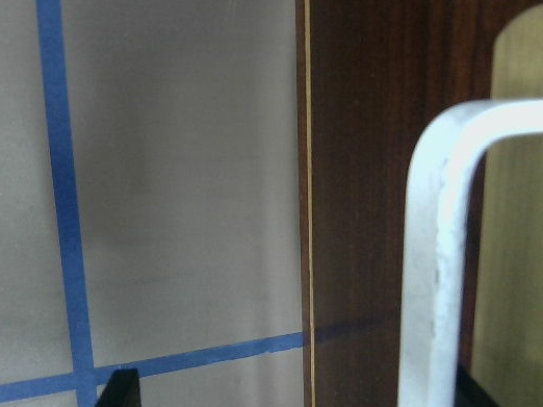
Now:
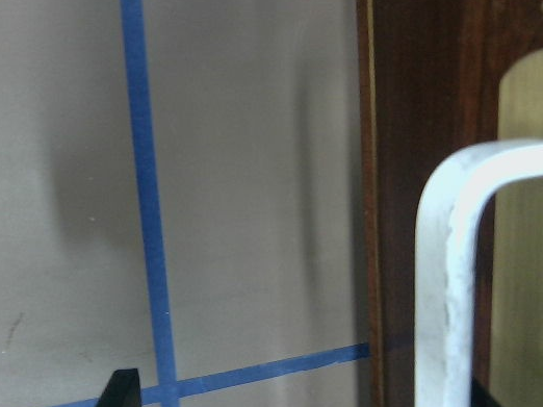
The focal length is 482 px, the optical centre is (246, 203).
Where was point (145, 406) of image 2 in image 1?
[59, 393]
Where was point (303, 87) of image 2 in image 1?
[235, 63]
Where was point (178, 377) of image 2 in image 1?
[95, 364]
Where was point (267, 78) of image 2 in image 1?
[196, 51]
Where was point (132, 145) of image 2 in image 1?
[45, 115]
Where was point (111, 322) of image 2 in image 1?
[22, 304]
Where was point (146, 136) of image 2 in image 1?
[60, 107]
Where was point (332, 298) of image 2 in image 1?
[264, 285]
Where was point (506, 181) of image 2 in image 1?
moved
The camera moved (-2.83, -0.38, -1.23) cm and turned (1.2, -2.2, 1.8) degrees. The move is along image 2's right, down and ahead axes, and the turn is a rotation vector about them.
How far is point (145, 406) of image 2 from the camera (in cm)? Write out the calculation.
In image 1: (59, 393)
Lens distortion: small
With the camera's turn undone = (59, 393) rotated by (-1.2, 2.2, -1.8) degrees = (85, 408)
Shift in x = 85 - 145 = -60 px
Pixels from centre = 85 - 246 = -161 px
Depth = (focal length * move right - pixels from centre * move ahead) / shift = (482 * (-2.83) - (-161) * (-1.23)) / (-60) = (-1364.06 - 198.03) / (-60) = -1562.09 / (-60) = 26.0 cm
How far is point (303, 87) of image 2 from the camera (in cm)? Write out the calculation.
In image 1: (235, 63)
Lens distortion: small
With the camera's turn undone = (235, 63) rotated by (-1.2, 2.2, -1.8) degrees = (249, 74)
Shift in x = 249 - 303 = -54 px
Pixels from centre = 249 - 246 = 3 px
Depth = (focal length * move right - pixels from centre * move ahead) / shift = (482 * (-2.83) - 3 * (-1.23)) / (-54) = (-1364.06 - (-3.69)) / (-54) = -1360.37 / (-54) = 25.2 cm
